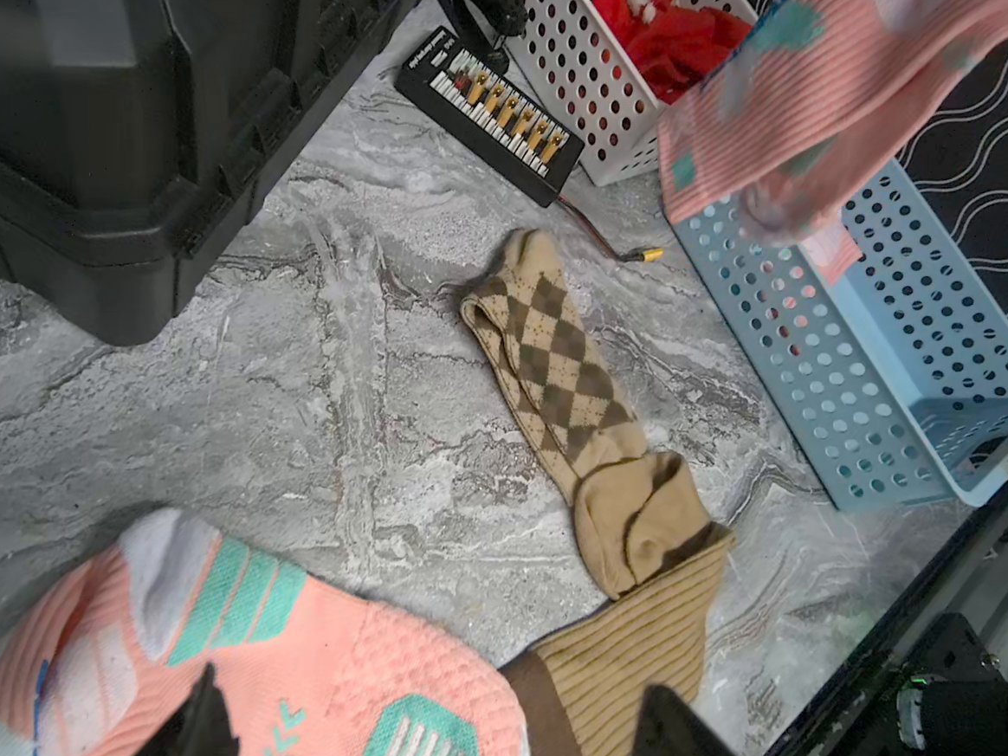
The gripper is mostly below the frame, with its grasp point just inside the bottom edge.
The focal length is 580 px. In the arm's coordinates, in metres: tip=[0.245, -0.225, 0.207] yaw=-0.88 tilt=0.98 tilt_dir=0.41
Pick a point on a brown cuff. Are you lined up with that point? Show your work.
Brown cuff: pixel (556, 754)
Where the gripper would land, going straight down: (276, 707)
Gap right in the image ~ 0.142 m
Gap up in the image ~ -0.021 m
Image right, in the arm's axes = (cos(yaw), sin(yaw)) = (cos(-0.88), sin(-0.88)) = (0.637, -0.771)
Image up, in the arm's axes = (-sin(yaw), cos(yaw)) = (0.771, 0.637)
Move = gap right * image right + gap up * image up = 0.142 * (0.637, -0.771) + (-0.021) * (0.771, 0.637) = (0.074, -0.123) m
Target = tip + move = (0.245, -0.225) + (0.074, -0.123) = (0.319, -0.348) m
Distance to move = sqrt(0.074**2 + (-0.123)**2) = 0.144 m
Lined up (within 0.02 m)? 0.144 >= 0.02, so no
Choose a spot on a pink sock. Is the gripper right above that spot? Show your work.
Pink sock: pixel (377, 721)
Where the gripper would land, going straight down: (276, 707)
Gap right in the image ~ 0.043 m
Gap up in the image ~ -0.006 m
Image right, in the arm's axes = (cos(yaw), sin(yaw)) = (cos(-0.88), sin(-0.88)) = (0.637, -0.771)
Image up, in the arm's axes = (-sin(yaw), cos(yaw)) = (0.771, 0.637)
Move = gap right * image right + gap up * image up = 0.043 * (0.637, -0.771) + (-0.006) * (0.771, 0.637) = (0.023, -0.037) m
Target = tip + move = (0.245, -0.225) + (0.023, -0.037) = (0.268, -0.262) m
Distance to move = sqrt(0.023**2 + (-0.037)**2) = 0.044 m
Lined up (within 0.02 m)? 0.044 >= 0.02, so no
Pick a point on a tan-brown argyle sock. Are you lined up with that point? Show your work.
Tan-brown argyle sock: pixel (654, 545)
Where the gripper would land, going straight down: (276, 707)
Gap right in the image ~ 0.217 m
Gap up in the image ~ 0.081 m
Image right, in the arm's axes = (cos(yaw), sin(yaw)) = (cos(-0.88), sin(-0.88)) = (0.637, -0.771)
Image up, in the arm's axes = (-sin(yaw), cos(yaw)) = (0.771, 0.637)
Move = gap right * image right + gap up * image up = 0.217 * (0.637, -0.771) + 0.081 * (0.771, 0.637) = (0.201, -0.116) m
Target = tip + move = (0.245, -0.225) + (0.201, -0.116) = (0.446, -0.341) m
Distance to move = sqrt(0.201**2 + (-0.116)**2) = 0.232 m
Lined up (within 0.02 m)? 0.232 >= 0.02, so no
